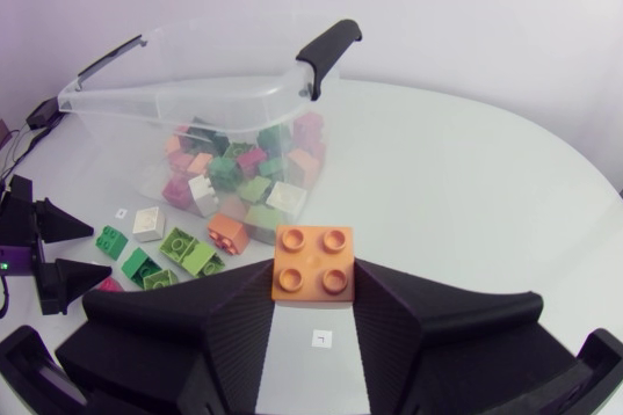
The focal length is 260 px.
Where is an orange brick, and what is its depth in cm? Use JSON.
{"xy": [317, 263], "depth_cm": 9.5}
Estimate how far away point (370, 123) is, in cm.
38.6
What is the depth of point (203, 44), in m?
0.27
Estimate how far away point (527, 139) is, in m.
0.38
